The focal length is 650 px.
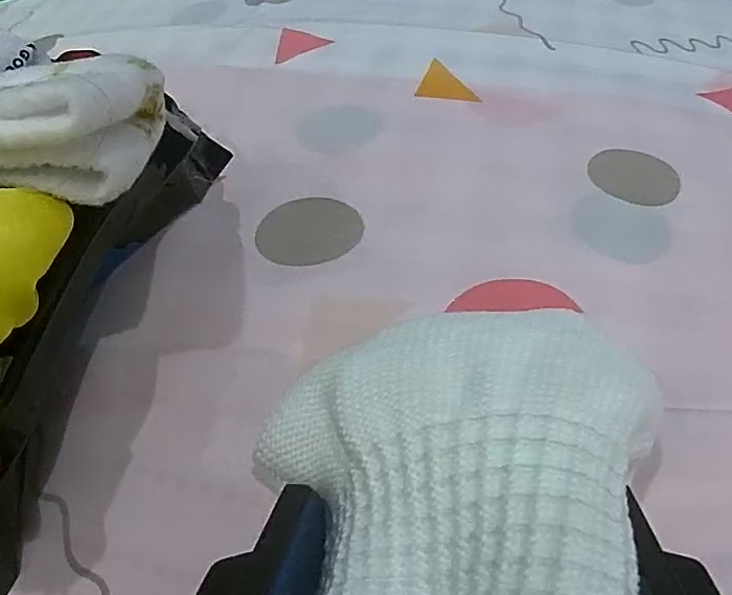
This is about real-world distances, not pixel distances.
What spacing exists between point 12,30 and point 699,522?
436 mm

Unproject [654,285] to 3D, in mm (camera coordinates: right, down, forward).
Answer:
(76, -4, 159)

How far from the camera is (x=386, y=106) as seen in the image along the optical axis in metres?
0.231

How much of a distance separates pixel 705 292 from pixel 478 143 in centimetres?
9.1

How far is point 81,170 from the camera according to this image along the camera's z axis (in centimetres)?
12.4

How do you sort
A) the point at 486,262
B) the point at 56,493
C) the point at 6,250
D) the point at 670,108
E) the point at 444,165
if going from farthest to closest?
the point at 670,108, the point at 444,165, the point at 486,262, the point at 56,493, the point at 6,250

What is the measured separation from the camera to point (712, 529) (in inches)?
4.41

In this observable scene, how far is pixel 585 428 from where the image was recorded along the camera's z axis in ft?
0.325

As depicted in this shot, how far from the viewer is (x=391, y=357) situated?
119mm

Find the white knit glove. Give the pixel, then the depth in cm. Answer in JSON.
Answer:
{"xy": [477, 477], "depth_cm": 9.5}

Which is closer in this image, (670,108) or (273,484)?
(273,484)

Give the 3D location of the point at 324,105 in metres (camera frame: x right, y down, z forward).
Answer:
(-0.017, -0.072, 0.235)

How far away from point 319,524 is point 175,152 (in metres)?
0.124

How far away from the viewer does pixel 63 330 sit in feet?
0.444

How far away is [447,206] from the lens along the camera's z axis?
0.187m

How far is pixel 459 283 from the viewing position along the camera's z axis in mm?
165

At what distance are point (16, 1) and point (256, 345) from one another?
0.402 meters

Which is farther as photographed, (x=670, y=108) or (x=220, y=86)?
(x=220, y=86)
